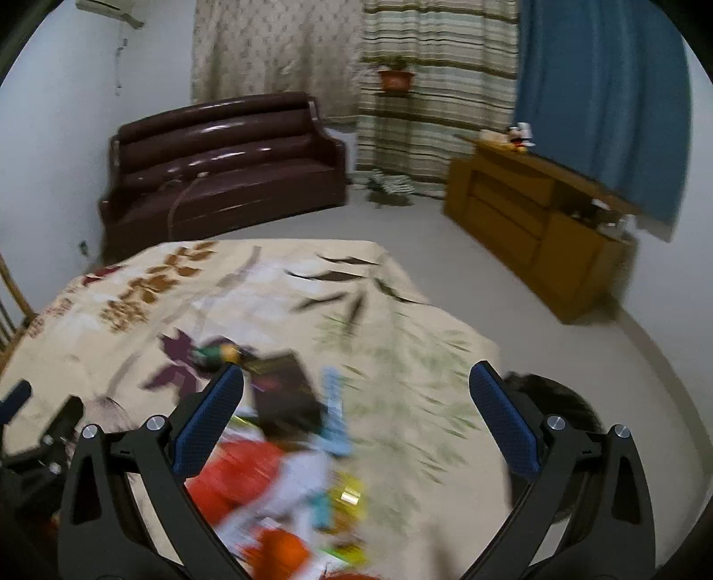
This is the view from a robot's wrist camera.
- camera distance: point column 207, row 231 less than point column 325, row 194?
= Yes.
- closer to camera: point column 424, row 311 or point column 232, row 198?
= point column 424, row 311
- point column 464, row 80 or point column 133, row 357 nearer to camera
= point column 133, row 357
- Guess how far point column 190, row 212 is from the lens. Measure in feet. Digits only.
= 5.0
